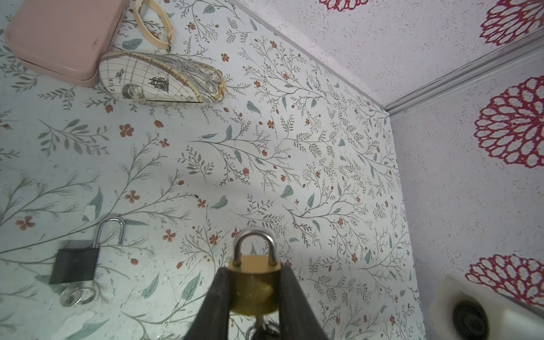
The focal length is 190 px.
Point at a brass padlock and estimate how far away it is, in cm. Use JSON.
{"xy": [254, 271], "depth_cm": 8.3}
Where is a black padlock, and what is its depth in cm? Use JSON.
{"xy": [74, 267], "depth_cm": 18.3}
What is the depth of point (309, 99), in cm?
45.5
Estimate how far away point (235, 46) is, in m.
0.372
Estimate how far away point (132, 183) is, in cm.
23.3
